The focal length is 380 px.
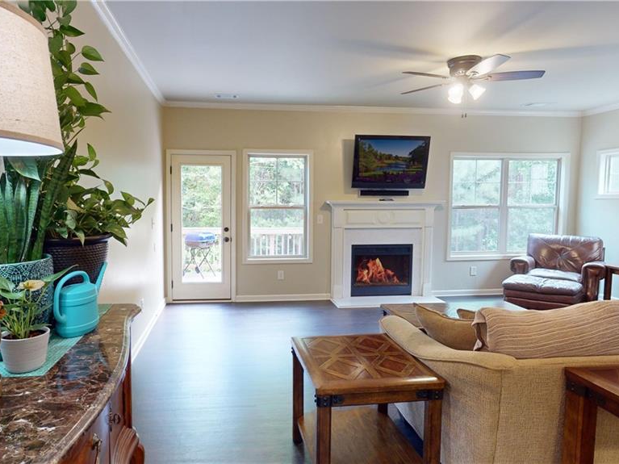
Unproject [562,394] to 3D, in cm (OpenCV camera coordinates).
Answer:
(95, 62, 156)

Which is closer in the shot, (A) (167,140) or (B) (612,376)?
(B) (612,376)

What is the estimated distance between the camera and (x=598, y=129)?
5.59 metres

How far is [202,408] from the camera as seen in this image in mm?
2442

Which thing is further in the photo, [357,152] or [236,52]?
[357,152]

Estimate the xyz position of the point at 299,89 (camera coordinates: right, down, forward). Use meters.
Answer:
(-0.12, -1.59, 4.30)

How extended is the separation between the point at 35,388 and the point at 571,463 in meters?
1.82

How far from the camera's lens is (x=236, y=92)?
4.35 m

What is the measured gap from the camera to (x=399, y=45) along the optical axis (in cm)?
311

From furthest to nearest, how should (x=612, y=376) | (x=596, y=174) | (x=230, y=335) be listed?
1. (x=596, y=174)
2. (x=230, y=335)
3. (x=612, y=376)

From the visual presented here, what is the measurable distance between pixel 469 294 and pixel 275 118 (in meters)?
3.66

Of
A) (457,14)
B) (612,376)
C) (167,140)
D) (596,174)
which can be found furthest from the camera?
(596,174)

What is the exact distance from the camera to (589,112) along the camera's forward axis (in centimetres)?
568

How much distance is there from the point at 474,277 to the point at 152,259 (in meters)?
4.40

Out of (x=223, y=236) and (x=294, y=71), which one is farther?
(x=223, y=236)

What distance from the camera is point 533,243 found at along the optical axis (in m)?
5.26

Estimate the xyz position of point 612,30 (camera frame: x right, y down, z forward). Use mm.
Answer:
(2138, -1439, 2964)

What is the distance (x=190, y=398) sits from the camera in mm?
2564

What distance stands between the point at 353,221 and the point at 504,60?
274cm

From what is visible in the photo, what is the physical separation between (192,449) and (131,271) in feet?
5.05

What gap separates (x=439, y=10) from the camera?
2.54 meters

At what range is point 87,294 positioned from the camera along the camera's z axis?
4.05 ft

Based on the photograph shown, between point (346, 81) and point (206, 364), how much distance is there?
121 inches
